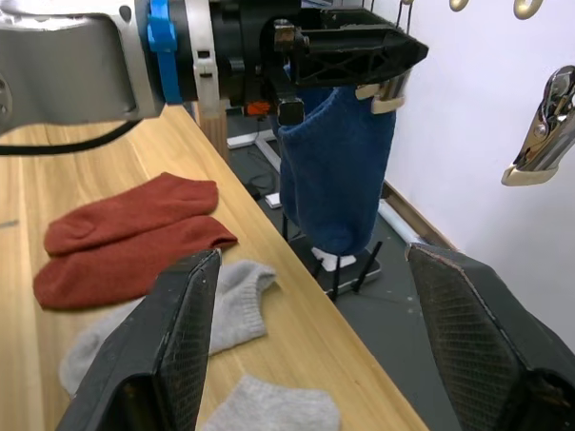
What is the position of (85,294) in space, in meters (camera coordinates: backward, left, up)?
(-0.338, 0.186, -0.073)

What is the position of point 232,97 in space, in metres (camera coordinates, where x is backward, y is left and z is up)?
(-0.193, 0.028, 0.061)

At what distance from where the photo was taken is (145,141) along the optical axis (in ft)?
1.811

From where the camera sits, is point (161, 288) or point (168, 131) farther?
point (168, 131)

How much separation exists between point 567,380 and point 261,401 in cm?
25.2

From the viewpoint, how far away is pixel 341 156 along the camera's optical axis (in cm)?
28.4

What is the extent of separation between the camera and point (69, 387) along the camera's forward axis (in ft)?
0.920

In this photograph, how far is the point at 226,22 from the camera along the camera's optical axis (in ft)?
0.566

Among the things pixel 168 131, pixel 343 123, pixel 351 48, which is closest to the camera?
pixel 351 48

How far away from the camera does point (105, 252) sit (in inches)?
14.59

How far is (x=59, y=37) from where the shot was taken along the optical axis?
5.76 inches

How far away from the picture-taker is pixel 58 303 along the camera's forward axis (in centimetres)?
33.3

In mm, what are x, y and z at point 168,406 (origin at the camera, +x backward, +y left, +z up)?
(-63, 20, -33)

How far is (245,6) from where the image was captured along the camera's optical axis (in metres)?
0.171

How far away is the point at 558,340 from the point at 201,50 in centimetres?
17.0

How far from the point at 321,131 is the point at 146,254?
8.81 inches

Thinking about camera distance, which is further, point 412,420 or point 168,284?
point 412,420

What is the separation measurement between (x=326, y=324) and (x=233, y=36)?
0.247 m

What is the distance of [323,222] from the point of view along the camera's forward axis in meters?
0.346

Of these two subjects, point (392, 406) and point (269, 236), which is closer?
point (392, 406)

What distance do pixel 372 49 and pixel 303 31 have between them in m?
0.037

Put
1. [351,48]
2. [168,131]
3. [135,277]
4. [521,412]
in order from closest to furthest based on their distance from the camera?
[521,412]
[351,48]
[135,277]
[168,131]

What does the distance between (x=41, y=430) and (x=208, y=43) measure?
0.285 meters
